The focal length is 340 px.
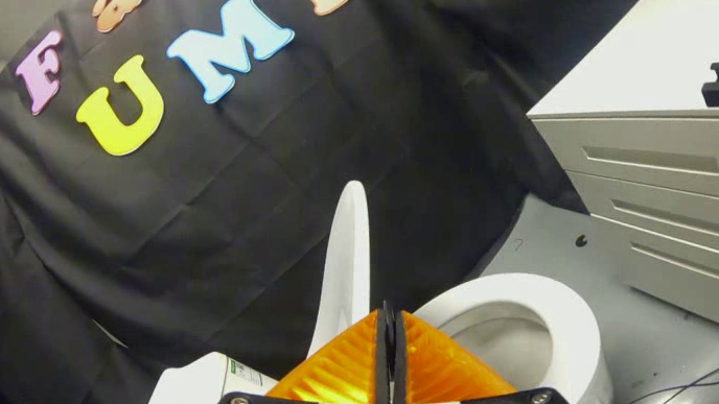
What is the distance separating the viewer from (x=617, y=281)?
0.688 metres

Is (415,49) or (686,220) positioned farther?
(415,49)

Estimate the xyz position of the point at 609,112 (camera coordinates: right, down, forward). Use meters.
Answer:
(0.284, -0.112, 0.301)

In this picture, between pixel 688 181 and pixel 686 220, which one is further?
pixel 686 220

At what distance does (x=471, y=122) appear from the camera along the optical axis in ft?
3.861

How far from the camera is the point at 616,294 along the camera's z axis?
0.661 meters

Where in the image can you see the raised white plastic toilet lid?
(345, 260)

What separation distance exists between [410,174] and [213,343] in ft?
3.061

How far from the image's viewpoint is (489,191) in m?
1.217

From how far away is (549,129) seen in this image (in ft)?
1.490

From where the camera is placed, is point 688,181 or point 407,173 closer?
point 688,181

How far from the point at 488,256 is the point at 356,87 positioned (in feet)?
2.792

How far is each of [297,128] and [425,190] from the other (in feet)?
1.581

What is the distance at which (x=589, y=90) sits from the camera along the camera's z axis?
1.197 feet

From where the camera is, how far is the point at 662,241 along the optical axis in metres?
0.371

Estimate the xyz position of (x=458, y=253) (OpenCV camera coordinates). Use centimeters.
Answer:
(35.3, 21.9, 119.7)

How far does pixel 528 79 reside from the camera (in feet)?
3.186

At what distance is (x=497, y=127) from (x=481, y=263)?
23.62 inches
